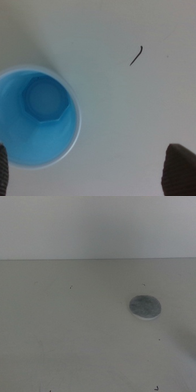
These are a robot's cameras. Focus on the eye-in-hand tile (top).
Quick sanity check: is the cup located at (x=29, y=117) closer than 71mm to the end effector tips?
Answer:
no
